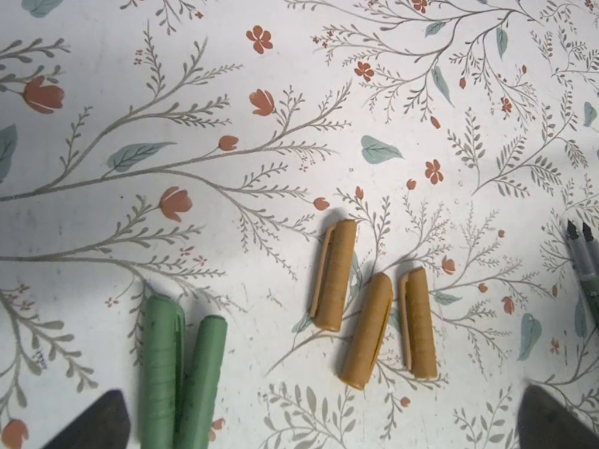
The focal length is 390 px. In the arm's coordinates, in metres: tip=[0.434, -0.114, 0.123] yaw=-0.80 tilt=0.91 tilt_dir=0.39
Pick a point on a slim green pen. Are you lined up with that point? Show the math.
Slim green pen: pixel (201, 385)
Spot straight below the gripper: (225, 374)
Offset right in the image ≈ -0.013 m
Offset up in the image ≈ -0.002 m
Image right, in the arm's axes = (cos(yaw), sin(yaw)) = (cos(-0.80), sin(-0.80)) = (0.697, -0.717)
Image up, in the arm's axes = (-sin(yaw), cos(yaw)) = (0.717, 0.697)
Move = offset right × image right + offset up × image up = -0.013 × (0.697, -0.717) + (-0.002) × (0.717, 0.697) = (-0.010, 0.008) m
Goal = tip + move = (0.434, -0.114) + (-0.010, 0.008) = (0.424, -0.106) m
Distance to move = √((-0.010)² + 0.008²) = 0.013 m
Lined up (within 0.02 m)? 0.013 < 0.02, so yes
